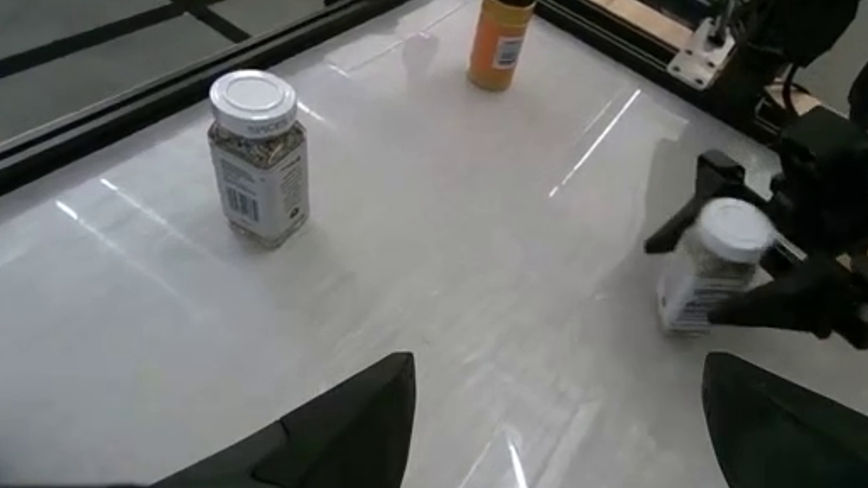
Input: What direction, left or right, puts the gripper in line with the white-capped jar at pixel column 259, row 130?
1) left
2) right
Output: 1) left
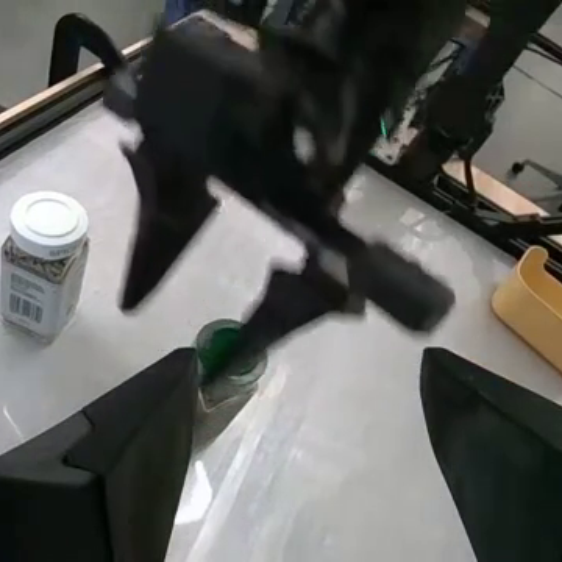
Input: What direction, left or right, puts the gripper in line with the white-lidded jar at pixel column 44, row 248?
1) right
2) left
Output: 2) left
